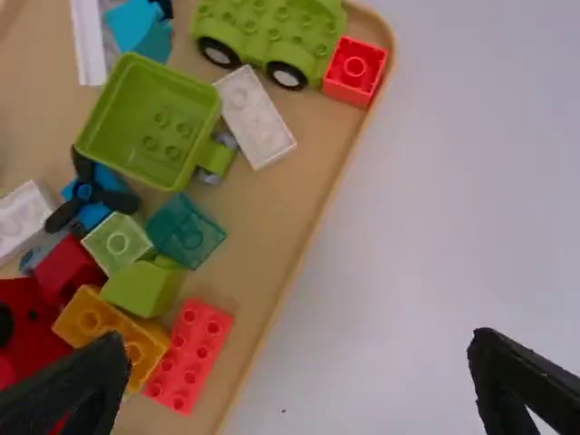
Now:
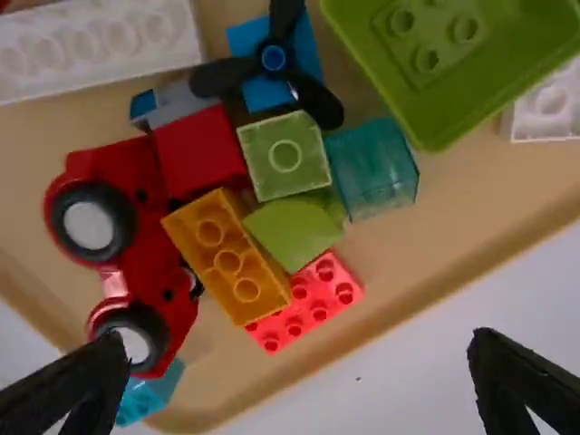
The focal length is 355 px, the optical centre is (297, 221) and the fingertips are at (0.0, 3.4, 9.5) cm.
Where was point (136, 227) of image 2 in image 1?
[12, 332]
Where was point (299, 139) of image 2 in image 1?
[121, 229]
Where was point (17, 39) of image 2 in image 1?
out of view
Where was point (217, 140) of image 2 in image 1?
[69, 253]
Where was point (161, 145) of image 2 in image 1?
[38, 275]
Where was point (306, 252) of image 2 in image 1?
[151, 296]
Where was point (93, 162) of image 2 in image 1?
out of view
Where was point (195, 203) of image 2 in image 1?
[70, 304]
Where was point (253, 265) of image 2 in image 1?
[128, 331]
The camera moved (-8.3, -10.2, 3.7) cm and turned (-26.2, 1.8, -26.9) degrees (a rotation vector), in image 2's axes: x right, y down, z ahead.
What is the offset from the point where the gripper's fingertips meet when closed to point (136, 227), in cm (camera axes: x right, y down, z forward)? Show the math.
Same point in image 1: (12, 332)
Lens distortion: small
Corrected for the turn = (12, 332) rotated by (26.2, -1.8, 26.9) degrees = (-4, 17)
Disparity in y = 17 - 227 = -210 px
Pixels from centre = 17 - 221 = -204 px
Depth = (focal length * move down - pixels from centre * move ahead) / disparity = (355 * (-10.2) - (-204) * 3.7) / (-210) = (-3621 - (-754.8)) / (-210) = -2866.2 / (-210) = 13.6 cm
Right of the camera = (x - centre x) * depth / focal length = (136 - 297) * 13.6 / 355 = -6.2 cm
Down from the camera = (y - centre y) * depth / focal length = (227 - 221) * 13.6 / 355 = 0.2 cm
From the fingertips = (right, down, depth) - fingertips = (-6.2, 0.2, 13.6) - (0.0, 3.4, 9.5) = (-6.2, -3.2, 4.1) cm
Is that point where the fingertips would close? no
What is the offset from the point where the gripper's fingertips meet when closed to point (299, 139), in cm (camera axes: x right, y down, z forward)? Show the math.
Same point in image 1: (121, 229)
Lens distortion: small
Corrected for the turn = (121, 229) rotated by (26.2, -1.8, 26.9) degrees = (137, -43)
Disparity in y = -43 - 139 = -182 px
Pixels from centre = -43 - 221 = -264 px
Depth = (focal length * move down - pixels from centre * move ahead) / disparity = (355 * (-10.2) - (-264) * 3.7) / (-182) = (-3621 - (-976.8)) / (-182) = -2644.2 / (-182) = 14.5 cm
Right of the camera = (x - centre x) * depth / focal length = (299 - 297) * 14.5 / 355 = 0.1 cm
Down from the camera = (y - centre y) * depth / focal length = (139 - 221) * 14.5 / 355 = -3.3 cm
From the fingertips = (right, down, depth) - fingertips = (0.1, -3.3, 14.5) - (0.0, 3.4, 9.5) = (0.1, -6.7, 5.0) cm
Is that point where the fingertips would close? no
